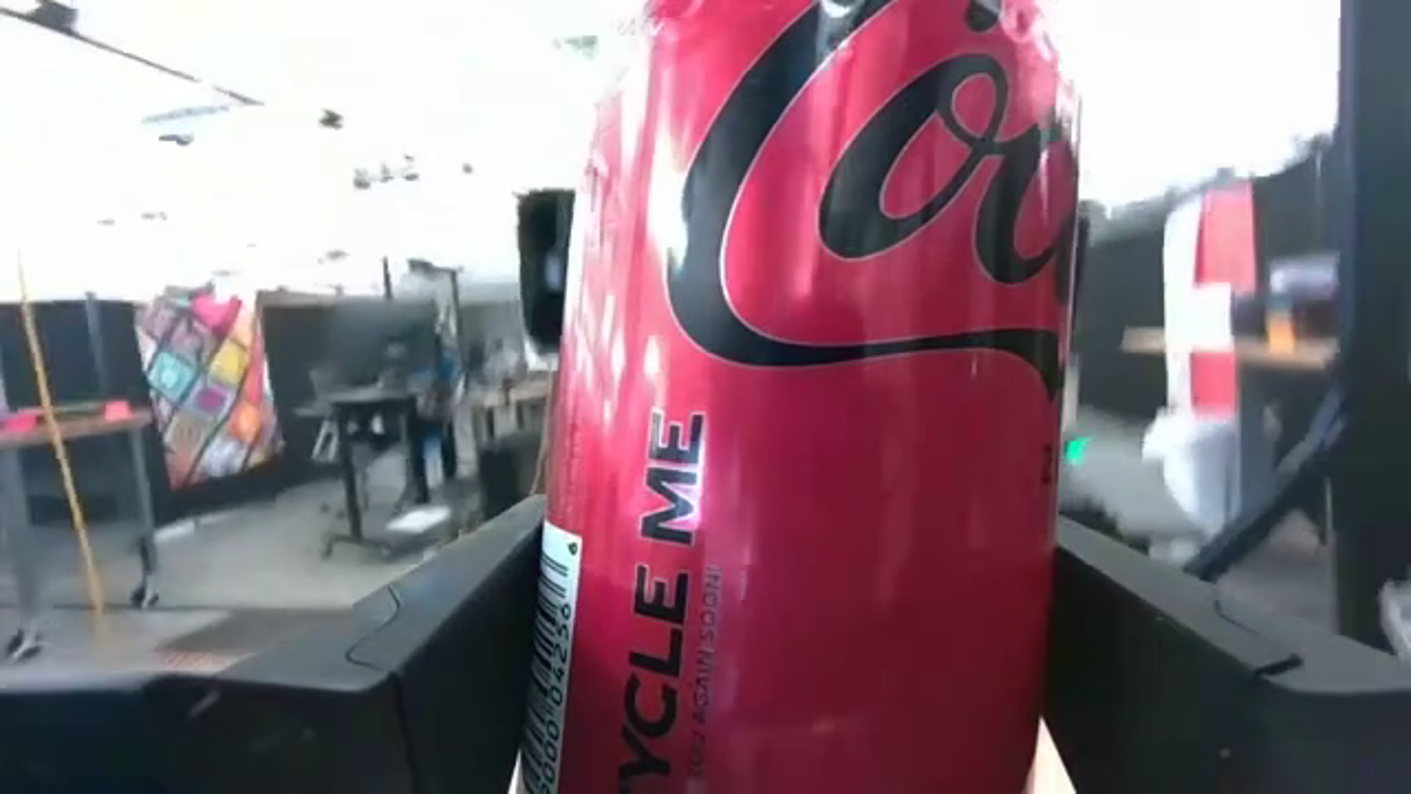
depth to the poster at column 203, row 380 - 3.77 m
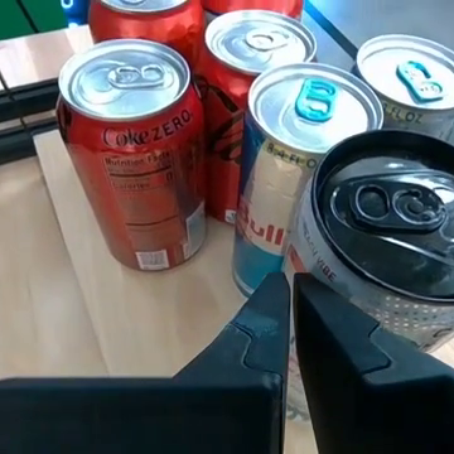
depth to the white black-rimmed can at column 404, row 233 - 0.10 m
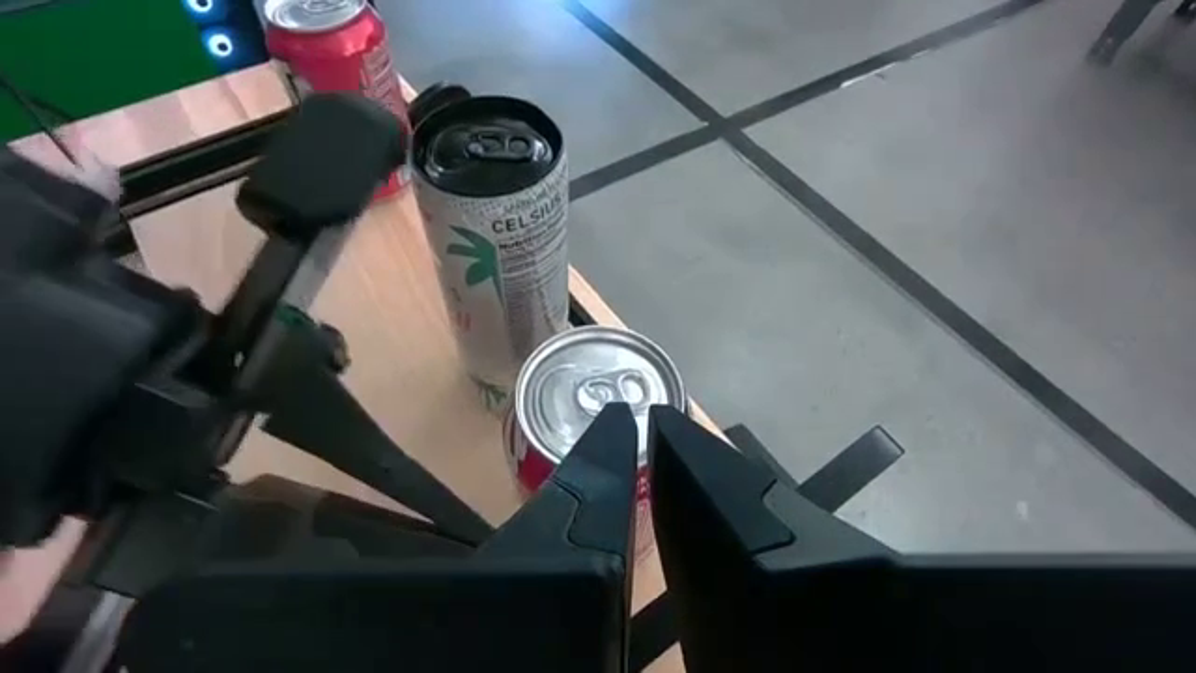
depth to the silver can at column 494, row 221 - 0.21 m
